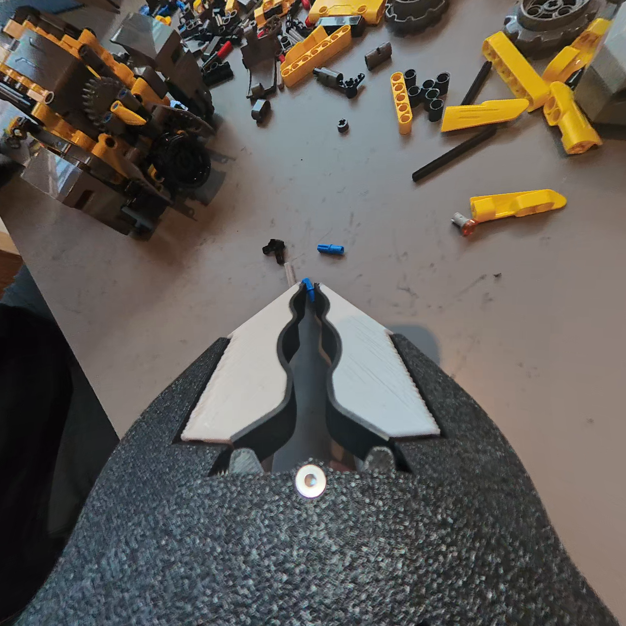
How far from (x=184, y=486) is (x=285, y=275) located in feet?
0.415

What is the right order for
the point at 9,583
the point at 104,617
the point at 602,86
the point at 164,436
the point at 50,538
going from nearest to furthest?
the point at 104,617 < the point at 164,436 < the point at 602,86 < the point at 9,583 < the point at 50,538

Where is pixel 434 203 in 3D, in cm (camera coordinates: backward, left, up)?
(-14.5, -6.7, 6.1)

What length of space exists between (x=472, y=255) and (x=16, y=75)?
26.9 centimetres

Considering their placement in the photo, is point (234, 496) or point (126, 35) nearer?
point (234, 496)

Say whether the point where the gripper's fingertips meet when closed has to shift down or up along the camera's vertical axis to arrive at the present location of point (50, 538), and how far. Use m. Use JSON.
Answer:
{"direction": "down", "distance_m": 0.256}

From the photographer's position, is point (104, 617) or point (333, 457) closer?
point (104, 617)

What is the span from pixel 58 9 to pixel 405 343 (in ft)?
2.051

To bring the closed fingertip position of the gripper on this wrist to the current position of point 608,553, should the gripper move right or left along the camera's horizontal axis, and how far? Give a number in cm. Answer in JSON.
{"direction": "right", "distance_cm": 10.8}

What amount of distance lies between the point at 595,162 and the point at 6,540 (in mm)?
534

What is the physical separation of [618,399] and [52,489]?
0.472 m

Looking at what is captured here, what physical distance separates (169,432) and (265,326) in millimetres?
47

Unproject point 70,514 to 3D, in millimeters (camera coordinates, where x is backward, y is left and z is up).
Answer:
(-283, 261, -217)

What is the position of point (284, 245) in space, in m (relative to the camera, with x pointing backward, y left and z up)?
(-0.168, 0.018, 0.043)

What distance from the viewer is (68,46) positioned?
0.147 metres

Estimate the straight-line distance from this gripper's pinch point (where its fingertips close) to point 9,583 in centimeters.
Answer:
40.5

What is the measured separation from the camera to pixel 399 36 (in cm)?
17.7

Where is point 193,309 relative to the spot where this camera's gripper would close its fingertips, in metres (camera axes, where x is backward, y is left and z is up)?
(-0.029, 0.082, -0.011)

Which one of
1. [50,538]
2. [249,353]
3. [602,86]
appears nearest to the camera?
[249,353]

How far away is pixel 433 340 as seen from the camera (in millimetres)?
130

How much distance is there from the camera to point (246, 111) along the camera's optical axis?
0.208 m

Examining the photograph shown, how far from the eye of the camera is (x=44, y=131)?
186 millimetres

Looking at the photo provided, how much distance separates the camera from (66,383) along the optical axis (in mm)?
327

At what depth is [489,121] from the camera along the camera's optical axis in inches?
5.46

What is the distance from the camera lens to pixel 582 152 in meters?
0.127

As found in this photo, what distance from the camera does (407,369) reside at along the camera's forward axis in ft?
0.271

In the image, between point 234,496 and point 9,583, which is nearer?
point 234,496
